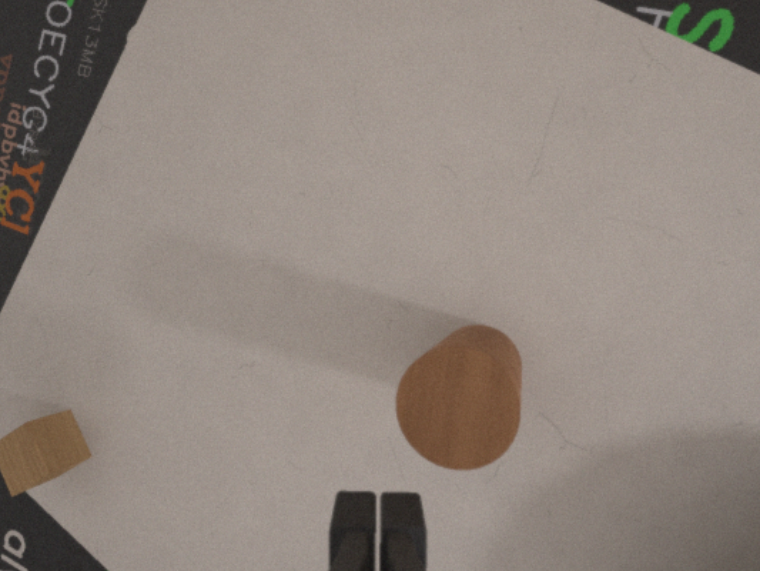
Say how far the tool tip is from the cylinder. Approximately 43 mm
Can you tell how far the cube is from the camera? Approximately 233 mm
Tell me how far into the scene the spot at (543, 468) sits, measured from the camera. Approximately 195 mm
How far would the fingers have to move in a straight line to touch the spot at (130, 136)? Approximately 205 mm
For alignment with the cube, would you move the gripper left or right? Left
